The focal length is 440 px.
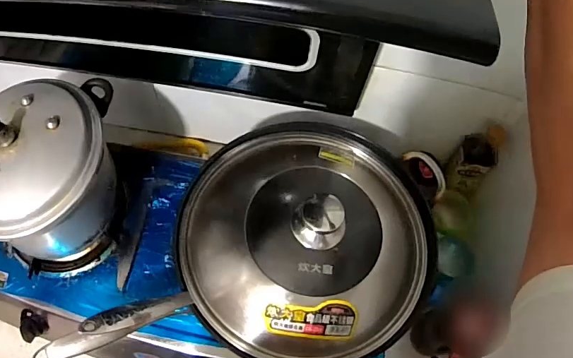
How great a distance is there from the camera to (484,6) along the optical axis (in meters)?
0.177

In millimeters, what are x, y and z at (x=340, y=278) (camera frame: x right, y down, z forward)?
(75, 135, 579)

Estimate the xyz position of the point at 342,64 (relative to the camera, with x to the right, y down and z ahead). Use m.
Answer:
(0.076, -0.149, 0.554)

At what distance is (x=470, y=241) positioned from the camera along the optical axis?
0.737 m

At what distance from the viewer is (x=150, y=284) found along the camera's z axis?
634mm

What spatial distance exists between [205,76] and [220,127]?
0.369 feet

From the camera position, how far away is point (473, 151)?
2.226 feet

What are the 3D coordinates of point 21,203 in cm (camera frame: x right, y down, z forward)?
(-31.4, 3.4, 44.9)

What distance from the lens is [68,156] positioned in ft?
1.566

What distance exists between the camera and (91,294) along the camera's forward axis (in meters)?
0.615

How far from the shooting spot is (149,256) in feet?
2.131

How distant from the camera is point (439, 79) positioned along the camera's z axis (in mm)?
633

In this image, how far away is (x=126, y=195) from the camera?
0.699m
